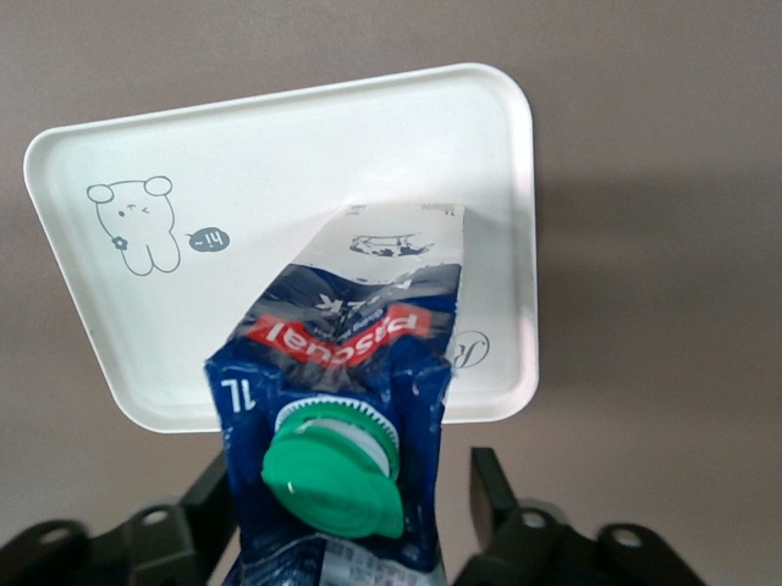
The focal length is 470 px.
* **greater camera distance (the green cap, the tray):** the tray
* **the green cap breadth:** 3 centimetres
